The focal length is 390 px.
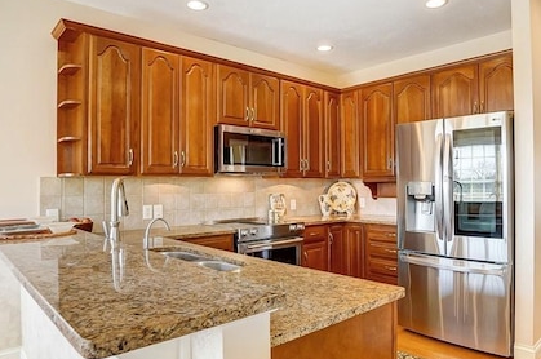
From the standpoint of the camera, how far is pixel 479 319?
2.70 m

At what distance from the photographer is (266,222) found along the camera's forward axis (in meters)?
3.85

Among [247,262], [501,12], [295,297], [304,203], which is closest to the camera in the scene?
[295,297]

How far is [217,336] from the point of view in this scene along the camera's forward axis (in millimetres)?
711

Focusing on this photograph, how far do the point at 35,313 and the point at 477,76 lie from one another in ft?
12.0

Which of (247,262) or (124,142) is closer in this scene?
(247,262)

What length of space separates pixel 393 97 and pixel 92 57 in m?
2.72

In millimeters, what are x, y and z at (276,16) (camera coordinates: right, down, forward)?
(67, -1328, 3279)

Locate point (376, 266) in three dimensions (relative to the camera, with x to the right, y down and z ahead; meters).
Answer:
(1.06, 0.87, 3.79)

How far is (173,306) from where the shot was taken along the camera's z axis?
73 cm

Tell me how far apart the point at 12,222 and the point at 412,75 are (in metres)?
3.46

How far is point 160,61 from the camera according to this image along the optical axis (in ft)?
10.7

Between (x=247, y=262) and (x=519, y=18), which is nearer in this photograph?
(x=247, y=262)

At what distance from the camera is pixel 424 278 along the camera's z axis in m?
3.05

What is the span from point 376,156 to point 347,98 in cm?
79

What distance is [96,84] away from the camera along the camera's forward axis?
295 cm

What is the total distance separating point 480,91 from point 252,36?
212 centimetres

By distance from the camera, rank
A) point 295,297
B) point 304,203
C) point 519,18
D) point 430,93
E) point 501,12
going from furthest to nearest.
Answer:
point 304,203
point 430,93
point 501,12
point 519,18
point 295,297

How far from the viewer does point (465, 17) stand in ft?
10.4

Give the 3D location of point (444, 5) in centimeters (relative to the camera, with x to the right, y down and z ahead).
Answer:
(136, -134, 299)

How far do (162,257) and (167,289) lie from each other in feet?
1.85

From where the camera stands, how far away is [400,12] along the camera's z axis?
3119 mm
